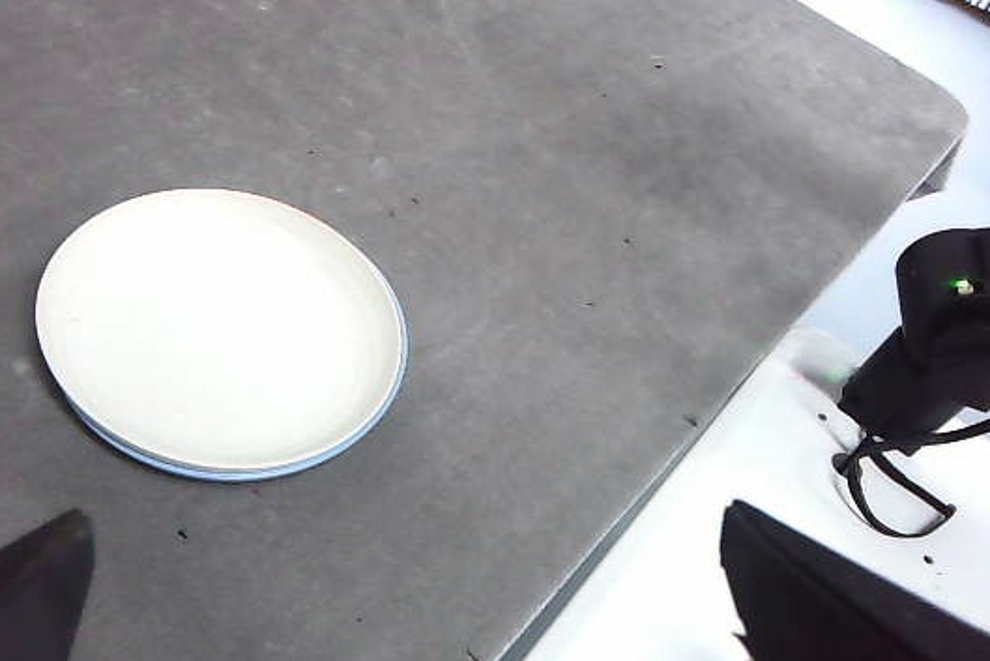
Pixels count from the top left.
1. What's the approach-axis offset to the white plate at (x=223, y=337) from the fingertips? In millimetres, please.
364mm.
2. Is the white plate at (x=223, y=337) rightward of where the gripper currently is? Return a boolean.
False
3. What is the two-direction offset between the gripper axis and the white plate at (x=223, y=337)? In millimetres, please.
112mm to the left, 112mm down.
